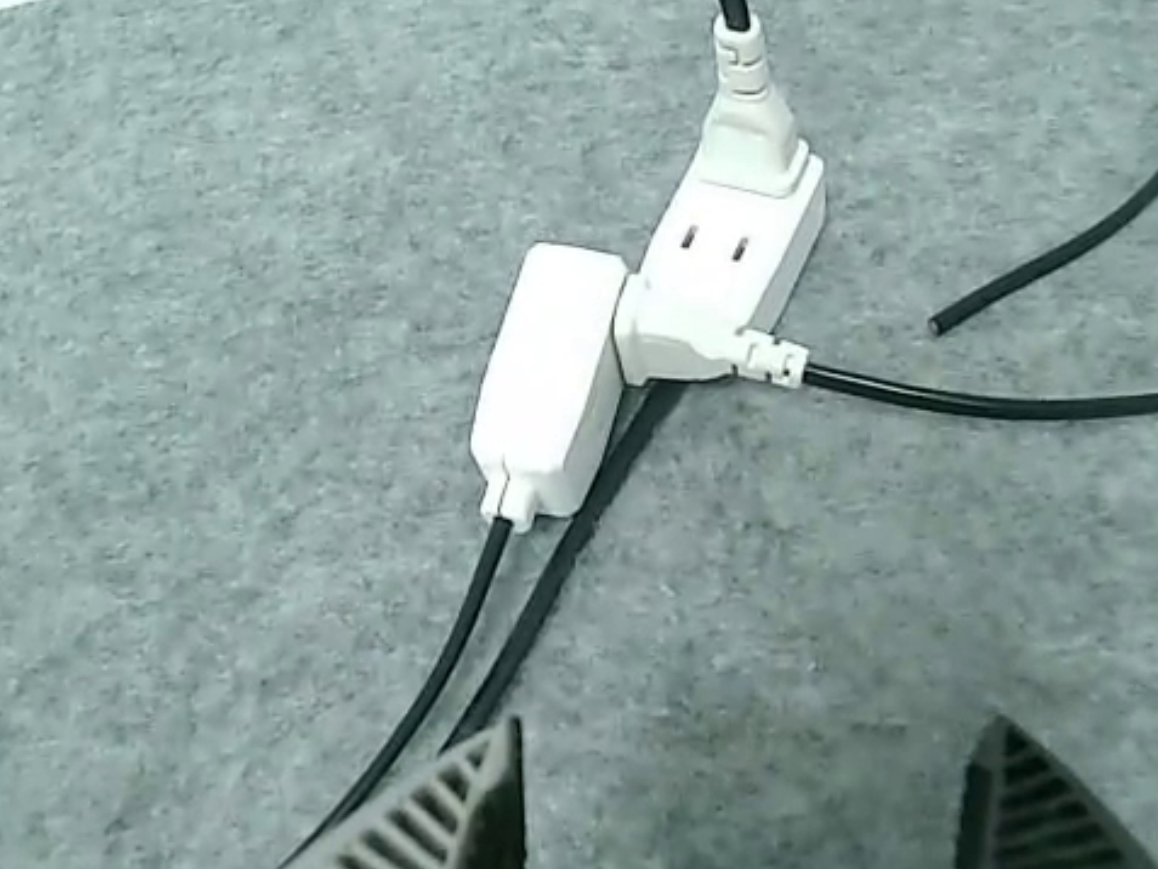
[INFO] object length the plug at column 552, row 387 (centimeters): 5.8
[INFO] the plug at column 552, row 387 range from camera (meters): 0.211
